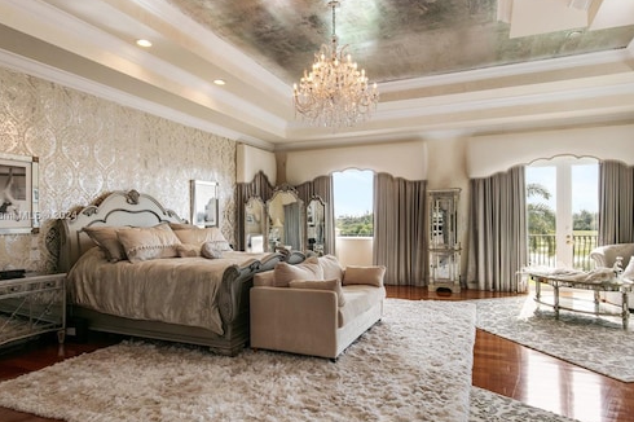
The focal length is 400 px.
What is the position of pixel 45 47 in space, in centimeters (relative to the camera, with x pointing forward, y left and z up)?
(365, 241, 145)

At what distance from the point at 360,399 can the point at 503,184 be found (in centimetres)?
513

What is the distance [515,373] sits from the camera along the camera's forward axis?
3.09 meters

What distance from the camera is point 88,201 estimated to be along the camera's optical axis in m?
4.68

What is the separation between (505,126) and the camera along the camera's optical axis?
21.3 ft

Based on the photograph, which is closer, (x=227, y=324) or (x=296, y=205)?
(x=227, y=324)

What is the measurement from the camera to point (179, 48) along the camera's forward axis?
13.5ft

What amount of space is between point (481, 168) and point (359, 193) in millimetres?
2301

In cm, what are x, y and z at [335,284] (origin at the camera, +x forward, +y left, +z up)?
(334, -16, -61)

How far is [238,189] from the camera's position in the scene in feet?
23.7

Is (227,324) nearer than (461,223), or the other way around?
(227,324)

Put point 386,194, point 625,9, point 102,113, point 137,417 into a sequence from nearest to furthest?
point 137,417
point 625,9
point 102,113
point 386,194

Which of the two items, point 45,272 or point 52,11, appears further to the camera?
point 45,272

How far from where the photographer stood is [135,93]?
16.4 feet

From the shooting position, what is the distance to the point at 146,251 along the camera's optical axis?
165 inches

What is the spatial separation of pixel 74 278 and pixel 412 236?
203 inches

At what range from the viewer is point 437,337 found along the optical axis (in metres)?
3.91

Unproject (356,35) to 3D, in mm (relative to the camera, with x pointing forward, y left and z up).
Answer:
(4569, -448, 1982)

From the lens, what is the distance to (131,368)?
128 inches

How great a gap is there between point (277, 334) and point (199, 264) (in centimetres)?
98

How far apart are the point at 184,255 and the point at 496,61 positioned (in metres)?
4.69

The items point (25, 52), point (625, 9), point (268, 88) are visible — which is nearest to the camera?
point (625, 9)

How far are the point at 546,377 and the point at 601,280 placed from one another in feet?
6.17
